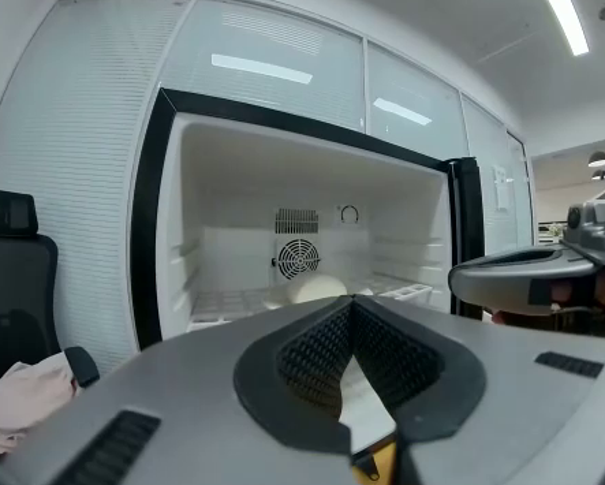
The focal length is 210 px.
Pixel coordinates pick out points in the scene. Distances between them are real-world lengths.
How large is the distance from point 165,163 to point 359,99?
1.099 metres

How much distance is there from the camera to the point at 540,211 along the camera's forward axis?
6.434 feet

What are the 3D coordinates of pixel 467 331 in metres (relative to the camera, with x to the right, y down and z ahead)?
(0.059, 0.037, 0.061)

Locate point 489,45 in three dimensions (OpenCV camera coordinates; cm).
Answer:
(203.7, -217.6, 101.6)

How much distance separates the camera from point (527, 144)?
5.428ft

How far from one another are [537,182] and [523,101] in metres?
1.361

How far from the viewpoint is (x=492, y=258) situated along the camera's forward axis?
0.405 feet

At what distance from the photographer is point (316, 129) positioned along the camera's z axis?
0.181 meters

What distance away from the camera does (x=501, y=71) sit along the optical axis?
1.228 metres

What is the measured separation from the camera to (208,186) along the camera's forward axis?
320 mm

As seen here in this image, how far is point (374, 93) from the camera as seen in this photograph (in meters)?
0.911

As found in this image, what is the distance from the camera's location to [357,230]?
44.7 centimetres

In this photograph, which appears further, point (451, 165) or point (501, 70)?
point (501, 70)

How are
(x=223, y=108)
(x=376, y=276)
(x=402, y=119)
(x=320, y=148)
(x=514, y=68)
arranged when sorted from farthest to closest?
(x=514, y=68), (x=402, y=119), (x=376, y=276), (x=320, y=148), (x=223, y=108)

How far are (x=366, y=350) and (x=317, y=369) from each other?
0.027 meters

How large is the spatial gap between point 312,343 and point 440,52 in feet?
7.437

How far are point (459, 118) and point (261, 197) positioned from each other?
5.806 ft

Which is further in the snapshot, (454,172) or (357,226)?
(357,226)

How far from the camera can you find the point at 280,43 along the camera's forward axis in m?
0.751

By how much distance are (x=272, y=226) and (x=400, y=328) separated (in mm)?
328

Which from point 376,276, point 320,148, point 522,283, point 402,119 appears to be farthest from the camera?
point 402,119

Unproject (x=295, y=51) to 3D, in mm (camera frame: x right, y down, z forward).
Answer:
(-88, -946, 777)

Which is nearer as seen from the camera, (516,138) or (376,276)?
(376,276)
